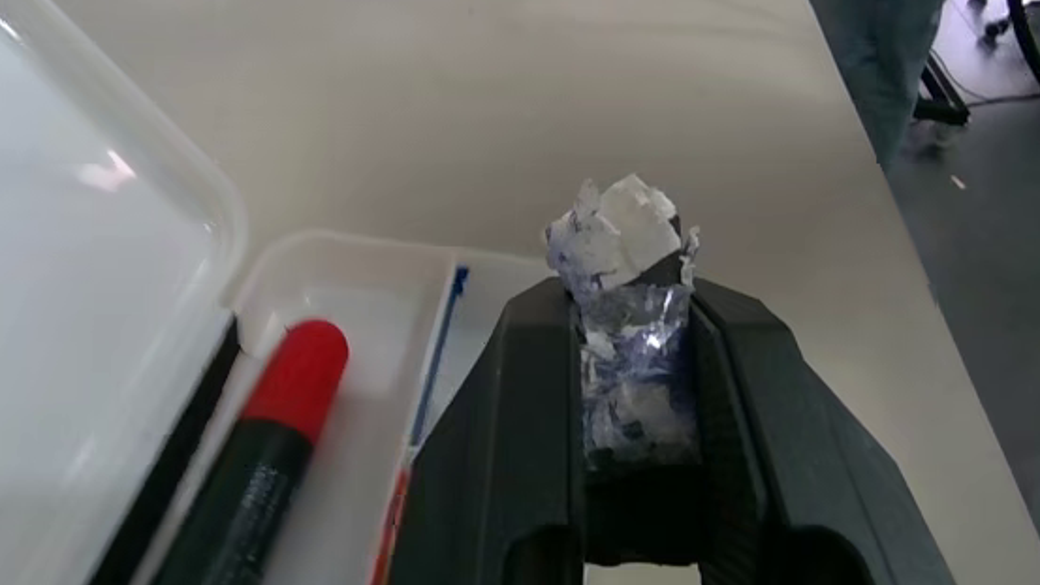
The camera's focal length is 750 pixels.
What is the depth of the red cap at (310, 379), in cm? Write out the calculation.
Real size ~ 1.7 cm
Opposite edges: (267, 364), (336, 389)
Size in the image = sqrt((336 - 267)**2 + (389 - 364)**2) = 73 px
Depth = focal length * real size / size in the image = 750 * 1.7 / 73 = 17.5 cm
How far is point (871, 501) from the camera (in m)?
0.062
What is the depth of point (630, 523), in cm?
7.5
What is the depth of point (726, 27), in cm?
37.0
